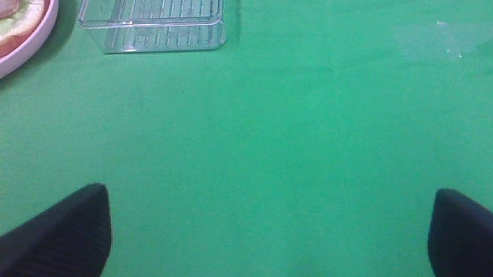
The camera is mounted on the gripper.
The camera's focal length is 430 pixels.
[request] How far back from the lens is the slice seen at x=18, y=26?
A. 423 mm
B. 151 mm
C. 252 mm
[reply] A. 423 mm
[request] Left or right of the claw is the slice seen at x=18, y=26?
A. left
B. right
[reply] A. left
